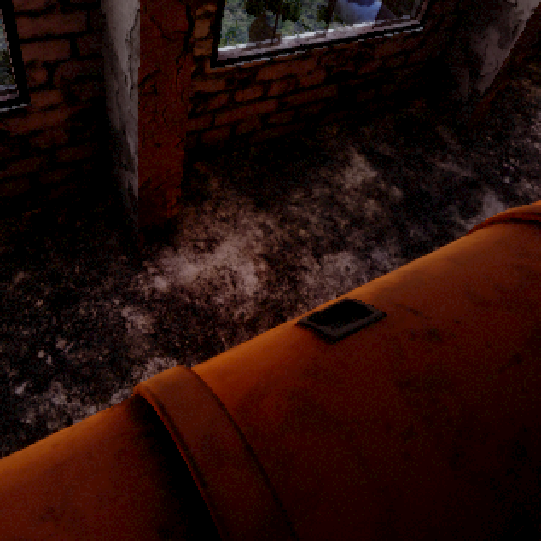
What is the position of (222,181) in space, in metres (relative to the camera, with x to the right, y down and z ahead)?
(-0.53, -1.04, 6.15)

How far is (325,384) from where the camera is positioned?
9.45ft

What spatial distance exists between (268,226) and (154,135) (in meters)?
1.99

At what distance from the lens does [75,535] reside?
2401 millimetres

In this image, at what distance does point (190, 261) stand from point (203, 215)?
0.59m

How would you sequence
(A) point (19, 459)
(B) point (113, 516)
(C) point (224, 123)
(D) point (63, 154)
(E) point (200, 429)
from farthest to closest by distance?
(C) point (224, 123), (D) point (63, 154), (A) point (19, 459), (E) point (200, 429), (B) point (113, 516)

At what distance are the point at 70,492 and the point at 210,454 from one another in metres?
0.58

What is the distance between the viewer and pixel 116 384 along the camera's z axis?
4959 mm

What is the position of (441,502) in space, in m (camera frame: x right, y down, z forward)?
(0.78, 1.01, 2.66)

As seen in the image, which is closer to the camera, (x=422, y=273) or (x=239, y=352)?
(x=239, y=352)

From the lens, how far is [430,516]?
8.63 ft

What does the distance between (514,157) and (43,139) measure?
5979mm

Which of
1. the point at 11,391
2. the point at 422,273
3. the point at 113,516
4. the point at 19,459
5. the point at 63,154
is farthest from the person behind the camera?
the point at 63,154

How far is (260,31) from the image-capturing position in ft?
27.8

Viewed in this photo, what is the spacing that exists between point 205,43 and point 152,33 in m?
1.42

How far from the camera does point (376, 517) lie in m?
2.56

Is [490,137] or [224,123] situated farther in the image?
[490,137]

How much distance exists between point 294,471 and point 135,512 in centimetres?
66

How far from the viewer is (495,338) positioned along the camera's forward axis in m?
3.11

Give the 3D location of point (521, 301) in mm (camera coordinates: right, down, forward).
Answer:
(1518, 164, 3299)

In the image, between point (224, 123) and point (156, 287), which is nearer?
point (156, 287)

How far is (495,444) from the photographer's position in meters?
2.83

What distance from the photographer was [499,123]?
755cm
